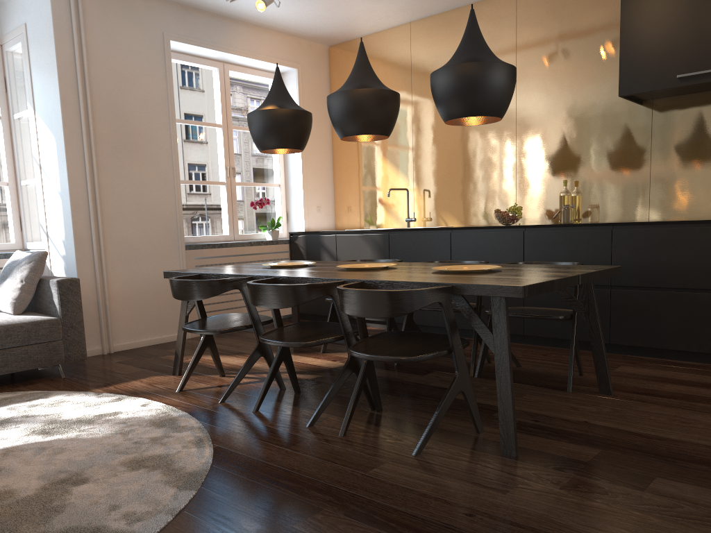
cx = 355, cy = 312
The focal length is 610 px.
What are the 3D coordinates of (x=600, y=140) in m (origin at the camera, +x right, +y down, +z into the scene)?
(1.88, -1.33, 4.73)

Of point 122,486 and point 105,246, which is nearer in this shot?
point 122,486

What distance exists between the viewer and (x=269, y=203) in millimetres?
6038

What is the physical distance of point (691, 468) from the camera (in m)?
2.26

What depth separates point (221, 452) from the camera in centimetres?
258

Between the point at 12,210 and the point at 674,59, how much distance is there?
201 inches

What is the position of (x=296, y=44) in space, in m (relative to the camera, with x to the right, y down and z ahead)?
(-0.58, -2.66, 6.09)

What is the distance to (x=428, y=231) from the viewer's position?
5.06 m

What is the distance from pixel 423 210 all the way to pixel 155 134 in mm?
2489

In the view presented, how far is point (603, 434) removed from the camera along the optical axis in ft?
8.68

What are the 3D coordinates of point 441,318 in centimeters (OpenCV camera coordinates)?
(71, 5, 506)

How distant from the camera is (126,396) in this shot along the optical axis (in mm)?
3484

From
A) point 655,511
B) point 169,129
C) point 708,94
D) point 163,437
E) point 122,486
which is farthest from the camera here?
point 169,129

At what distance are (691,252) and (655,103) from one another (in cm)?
132

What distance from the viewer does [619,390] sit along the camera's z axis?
10.8 ft

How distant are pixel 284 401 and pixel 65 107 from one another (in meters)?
2.86

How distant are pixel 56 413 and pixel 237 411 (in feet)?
3.12

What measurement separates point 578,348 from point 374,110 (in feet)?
5.65

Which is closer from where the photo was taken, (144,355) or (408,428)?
(408,428)

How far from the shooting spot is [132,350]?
4895 millimetres

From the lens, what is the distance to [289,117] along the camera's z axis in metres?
3.71

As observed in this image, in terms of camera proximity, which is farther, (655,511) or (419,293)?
(419,293)

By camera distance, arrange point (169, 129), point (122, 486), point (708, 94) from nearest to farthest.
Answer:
point (122, 486) < point (708, 94) < point (169, 129)
